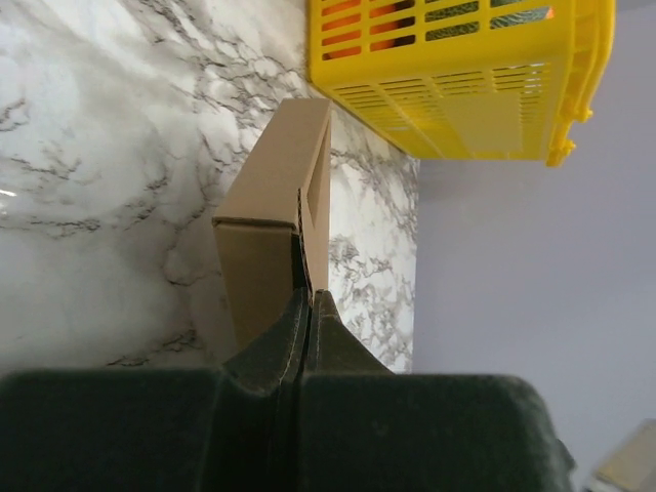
Tell me how far into the scene the spot at (271, 107) sits, measured from the camera.
Options: 336 millimeters | 162 millimeters
Answer: 336 millimeters
What is the depth value of the spot at (84, 110)?
Options: 393 millimeters | 194 millimeters
Answer: 194 millimeters
I want the one farther from the camera, the spot at (255, 234) or the spot at (577, 334).
Options: the spot at (255, 234) | the spot at (577, 334)
Answer: the spot at (577, 334)
Compute the depth of the spot at (335, 227) in camera coordinates.
Options: 453 millimeters | 734 millimeters
Answer: 453 millimeters
does the camera sit more than 110 millimeters from the spot at (4, 207)
Options: No | Yes
Answer: Yes
How much distance separates the camera from the spot at (38, 86)?
Options: 250 millimeters | 176 millimeters | 86 millimeters | 123 millimeters
Answer: 176 millimeters
How far is the spot at (271, 107) located from the spot at (38, 86)?
Options: 266 millimeters | 185 millimeters
Answer: 185 millimeters
What is the distance between the spot at (335, 227) and the spot at (4, 207), measured point to point?
Options: 99 millimeters | 178 millimeters | 321 millimeters
Answer: 321 millimeters
